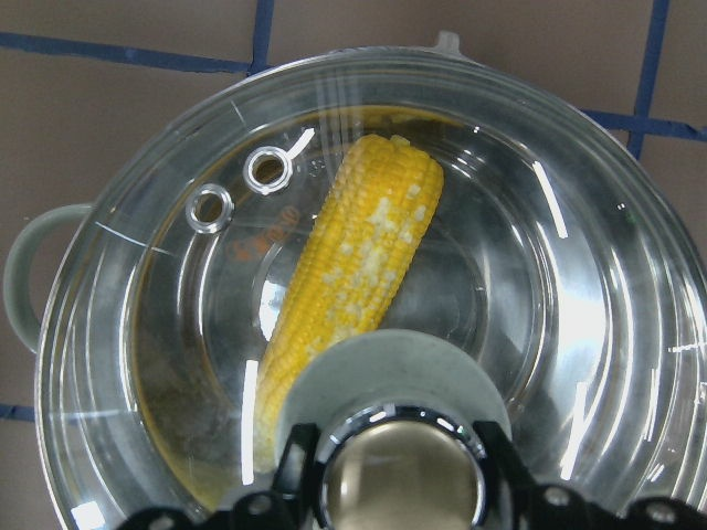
Depth of pixel 76,366 from the viewer, in millimetres?
185mm

Is the corn at 354,266 less than 95mm from the camera?
no

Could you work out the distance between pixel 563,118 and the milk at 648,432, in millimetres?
not visible

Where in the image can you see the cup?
not visible

